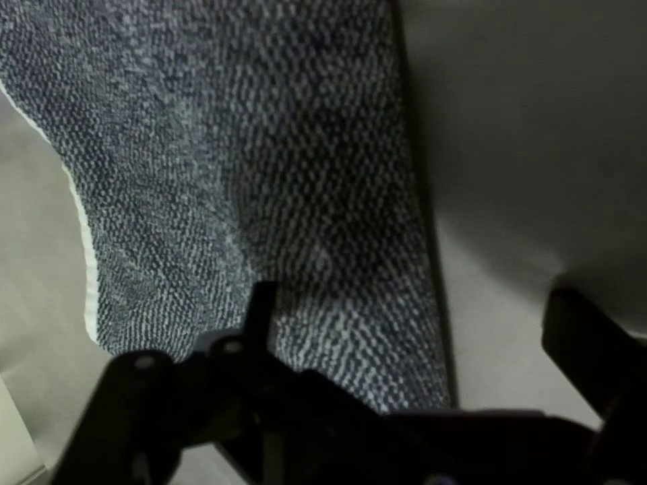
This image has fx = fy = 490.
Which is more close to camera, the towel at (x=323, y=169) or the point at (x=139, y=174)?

towel at (x=323, y=169)

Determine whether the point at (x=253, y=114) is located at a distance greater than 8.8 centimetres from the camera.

yes

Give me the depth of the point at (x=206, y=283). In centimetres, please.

23.3

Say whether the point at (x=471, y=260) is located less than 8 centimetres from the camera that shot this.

no

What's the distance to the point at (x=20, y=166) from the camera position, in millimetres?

366

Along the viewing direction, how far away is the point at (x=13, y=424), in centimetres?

203.2

